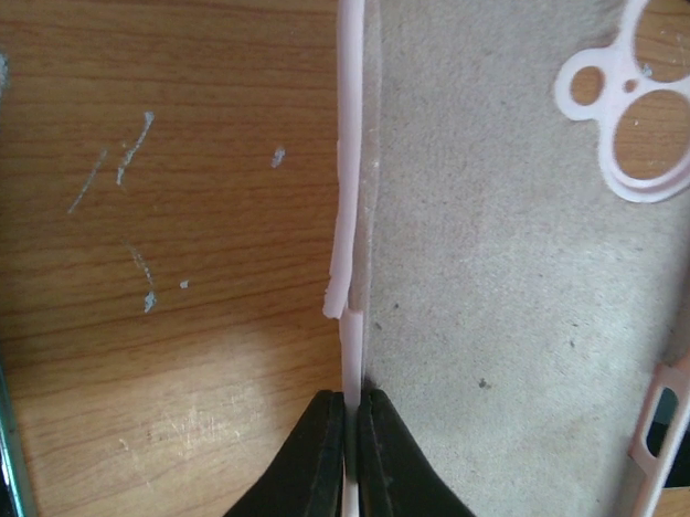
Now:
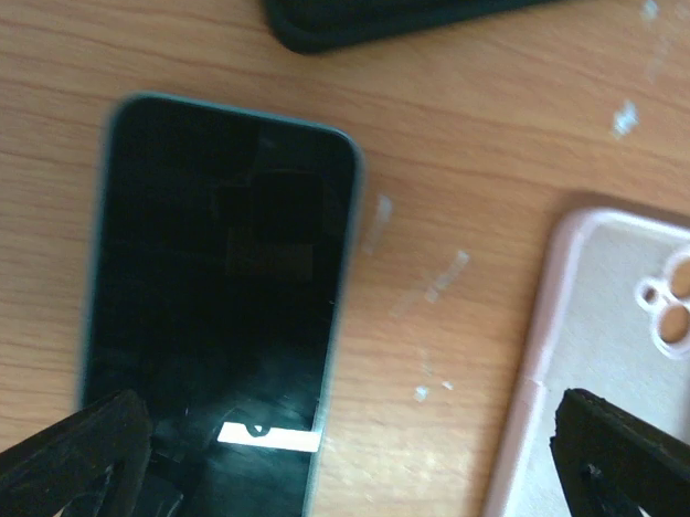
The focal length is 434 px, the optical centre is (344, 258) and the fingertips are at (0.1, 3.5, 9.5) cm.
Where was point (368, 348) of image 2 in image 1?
[50, 262]
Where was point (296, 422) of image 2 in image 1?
out of view
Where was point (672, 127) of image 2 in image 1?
out of view
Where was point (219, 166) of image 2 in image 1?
out of view
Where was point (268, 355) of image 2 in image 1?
out of view
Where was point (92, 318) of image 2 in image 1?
out of view
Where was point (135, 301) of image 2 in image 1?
out of view
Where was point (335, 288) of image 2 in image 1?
out of view
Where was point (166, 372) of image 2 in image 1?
out of view
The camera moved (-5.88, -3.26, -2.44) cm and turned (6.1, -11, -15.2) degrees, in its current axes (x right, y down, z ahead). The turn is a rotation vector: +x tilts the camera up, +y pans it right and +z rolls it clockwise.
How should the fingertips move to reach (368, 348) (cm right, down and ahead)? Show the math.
Same point in image 1: (50, 262)
Lens distortion: small
Corrected for the turn = (50, 262) rotated by (-6.1, 11, 15.2) degrees = (161, 246)
Shift in x = 161 - 368 = -207 px
Pixels from centre = 161 - 344 = -183 px
Depth = (focal length × move right - pixels from centre × move ahead) / shift = (434 × (-5.88) - (-183) × (-2.44)) / (-207) = (-2551.92 - 446.52) / (-207) = -2998.44 / (-207) = 14.5 cm
Right of the camera = (x - centre x) × depth / focal length = (368 - 344) × 14.5 / 434 = 0.8 cm
Down from the camera = (y - centre y) × depth / focal length = (348 - 258) × 14.5 / 434 = 3.0 cm
Offset = (right, down, depth) - fingertips = (0.8, 3.0, 14.5) - (0.1, 3.5, 9.5) = (0.7, -0.5, 5.0) cm
Between the fingers? no
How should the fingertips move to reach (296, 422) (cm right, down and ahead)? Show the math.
Same point in image 1: out of view, so can't triangulate
Estimated depth ≈ 13.3 cm
Right of the camera = (x - centre x) × depth / focal length = (296 - 344) × 13.3 / 434 = -1.5 cm
Down from the camera = (y - centre y) × depth / focal length = (422 - 258) × 13.3 / 434 = 5.0 cm
Offset = (right, down, depth) - fingertips = (-1.5, 5.0, 13.3) - (0.1, 3.5, 9.5) = (-1.6, 1.5, 3.8) cm
Between the fingers? no
